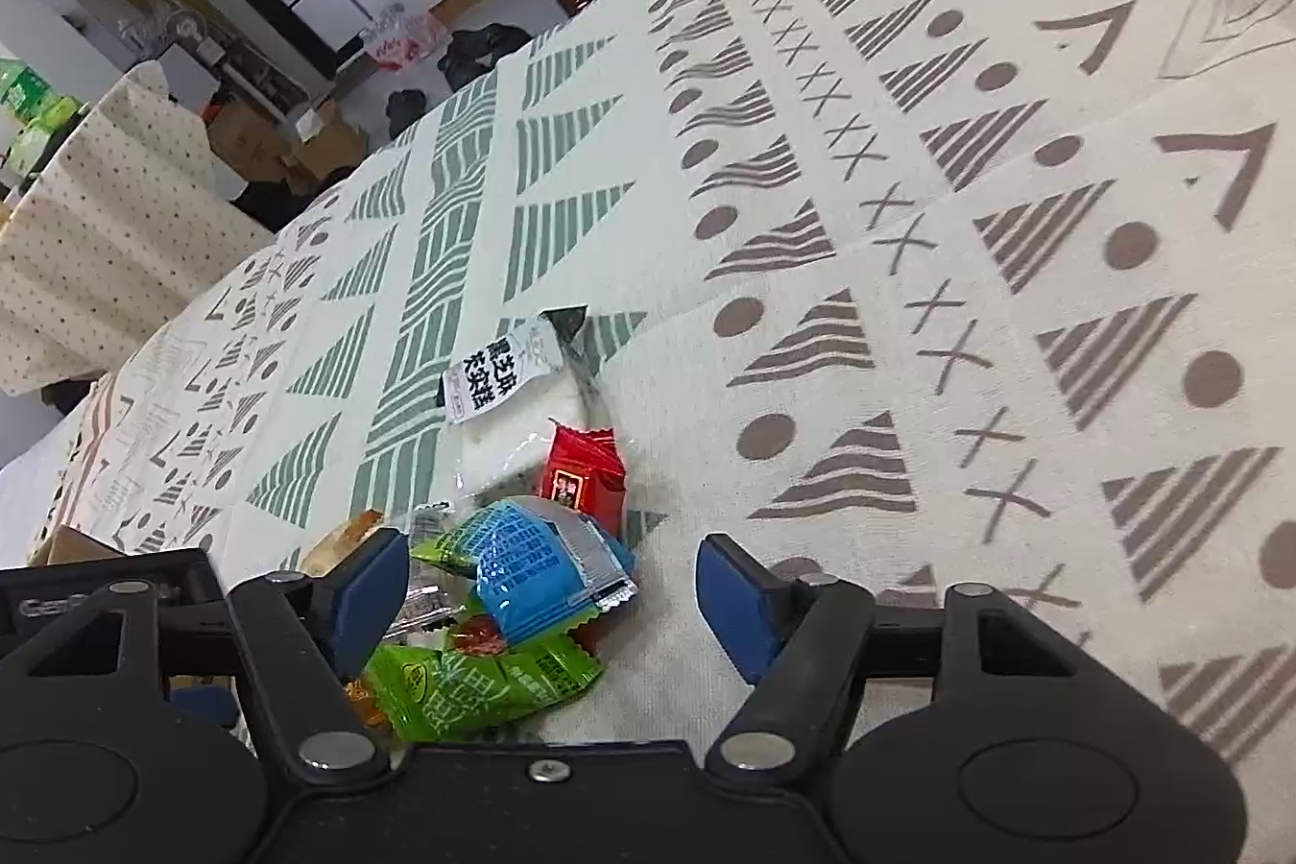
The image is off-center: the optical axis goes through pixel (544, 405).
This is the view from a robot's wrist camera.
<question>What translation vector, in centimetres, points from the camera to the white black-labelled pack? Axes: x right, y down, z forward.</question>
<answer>(-1.7, 0.1, 24.9)</answer>
